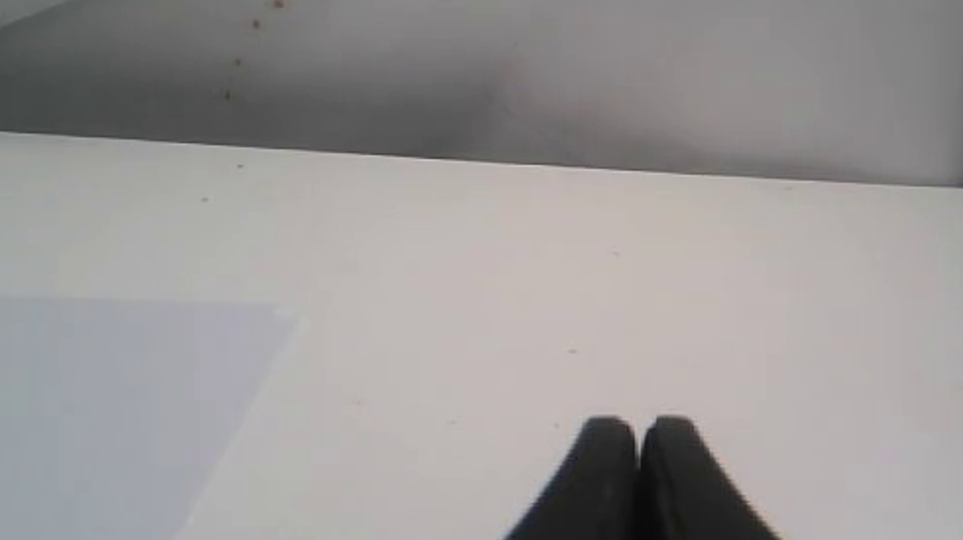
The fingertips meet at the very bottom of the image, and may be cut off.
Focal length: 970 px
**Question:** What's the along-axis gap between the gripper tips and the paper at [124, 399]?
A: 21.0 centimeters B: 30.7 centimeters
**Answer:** B

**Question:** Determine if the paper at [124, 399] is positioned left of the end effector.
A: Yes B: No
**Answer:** A

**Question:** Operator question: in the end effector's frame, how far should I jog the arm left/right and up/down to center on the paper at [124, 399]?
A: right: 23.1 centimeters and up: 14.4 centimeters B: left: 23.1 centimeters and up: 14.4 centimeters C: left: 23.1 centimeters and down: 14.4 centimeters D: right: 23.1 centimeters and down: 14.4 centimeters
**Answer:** C

